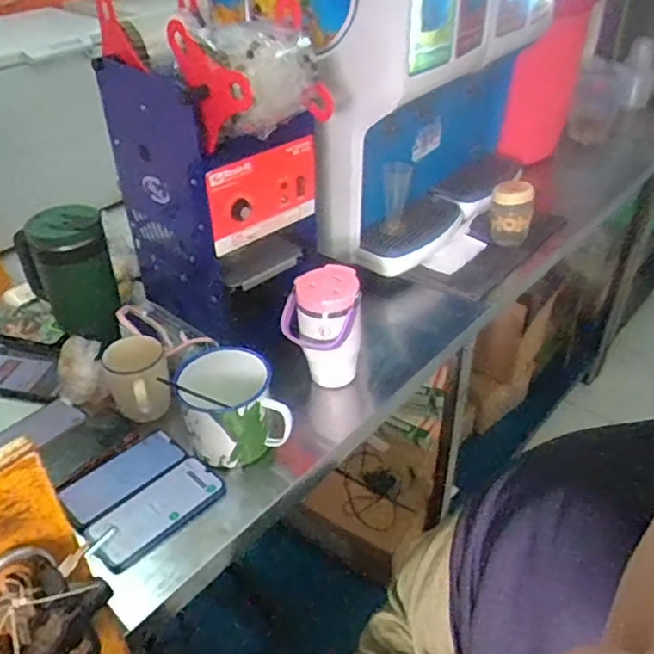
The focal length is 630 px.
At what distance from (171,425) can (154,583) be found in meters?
0.220

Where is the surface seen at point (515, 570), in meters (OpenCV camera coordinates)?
(0.086, 0.111, 0.288)

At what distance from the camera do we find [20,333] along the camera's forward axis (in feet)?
3.509

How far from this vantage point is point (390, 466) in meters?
1.469

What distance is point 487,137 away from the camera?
134.9cm

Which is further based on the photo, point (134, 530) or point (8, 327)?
point (8, 327)

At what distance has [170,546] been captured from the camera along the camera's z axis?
0.759m

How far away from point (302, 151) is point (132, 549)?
1.898 ft

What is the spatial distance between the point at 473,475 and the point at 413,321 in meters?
0.853

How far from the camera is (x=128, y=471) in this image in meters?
0.861

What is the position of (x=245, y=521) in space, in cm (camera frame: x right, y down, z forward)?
(-10.4, 24.8, 80.1)

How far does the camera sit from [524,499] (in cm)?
29.9

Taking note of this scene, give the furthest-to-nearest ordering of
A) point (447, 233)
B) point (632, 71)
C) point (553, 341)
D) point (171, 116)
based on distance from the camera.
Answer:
point (553, 341) > point (632, 71) > point (447, 233) > point (171, 116)

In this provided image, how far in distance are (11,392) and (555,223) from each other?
3.300ft

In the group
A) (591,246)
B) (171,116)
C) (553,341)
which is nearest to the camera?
(171,116)

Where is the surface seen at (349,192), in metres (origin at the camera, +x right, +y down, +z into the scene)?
(0.039, -0.229, 1.068)

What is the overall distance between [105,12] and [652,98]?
1.351m

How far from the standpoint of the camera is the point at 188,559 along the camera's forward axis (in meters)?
0.756

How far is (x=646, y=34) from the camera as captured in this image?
4.402 ft

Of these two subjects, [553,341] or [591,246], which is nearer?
[591,246]

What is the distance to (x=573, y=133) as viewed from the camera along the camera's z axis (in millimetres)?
1588

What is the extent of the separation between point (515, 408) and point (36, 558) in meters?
1.703
